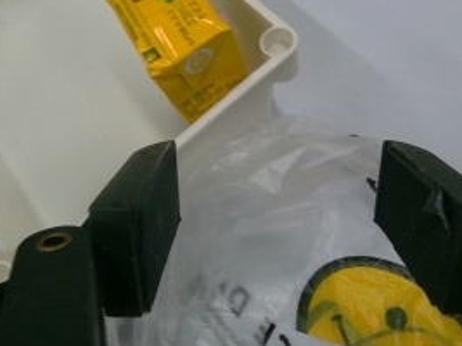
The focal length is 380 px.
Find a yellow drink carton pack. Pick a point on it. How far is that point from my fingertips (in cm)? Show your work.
Where the fingertips would meet: at (286, 179), depth ≈ 11.2 cm
Yellow drink carton pack: at (182, 37), depth ≈ 16.0 cm
Forward = object depth − fingertip depth = 16.0 − 11.2 = 4.8 cm
Right of the fingertips ≈ -4.1 cm
Down from the fingertips ≈ -5.8 cm
Total distance = √(forward² + right² + down²) = √(4.8² + (-4.1)² + (-5.8)²) = 8.6 cm
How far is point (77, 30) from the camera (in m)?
0.315
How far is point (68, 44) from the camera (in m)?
0.312
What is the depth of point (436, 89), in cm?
24.6
